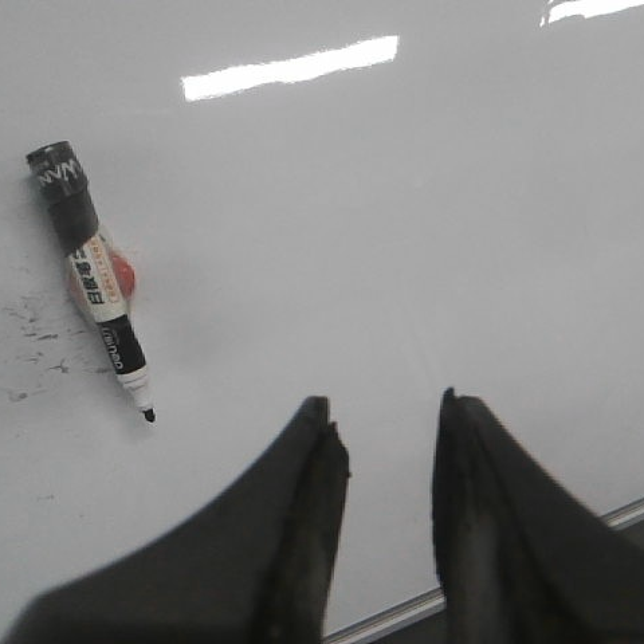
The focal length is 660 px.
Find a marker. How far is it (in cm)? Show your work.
Pixel: (63, 184)
Endpoints: (77, 291), (115, 278)
Size in pixels = sqrt((115 - 77)**2 + (291 - 278)**2) = 40 px
Actual size ~ 1.8 cm
Distance from the camera = focal length * actual size / size in pixels = 660 * 1.8 / 40 = 29.7 cm
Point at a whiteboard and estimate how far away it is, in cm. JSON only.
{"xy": [468, 208], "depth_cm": 38.4}
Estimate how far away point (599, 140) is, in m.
0.402
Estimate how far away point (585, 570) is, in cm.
6.7
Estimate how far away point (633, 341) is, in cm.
44.8
